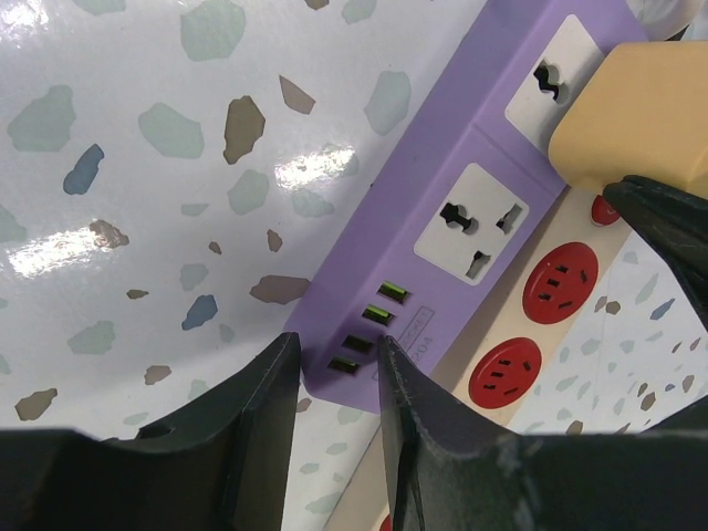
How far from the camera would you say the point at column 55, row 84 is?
11.1 cm
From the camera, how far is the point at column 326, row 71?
13.4 cm
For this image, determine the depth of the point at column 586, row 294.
18.0 cm
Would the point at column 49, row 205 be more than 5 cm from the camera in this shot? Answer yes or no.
Yes
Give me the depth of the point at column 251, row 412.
8.0 cm
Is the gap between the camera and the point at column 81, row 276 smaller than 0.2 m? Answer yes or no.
Yes
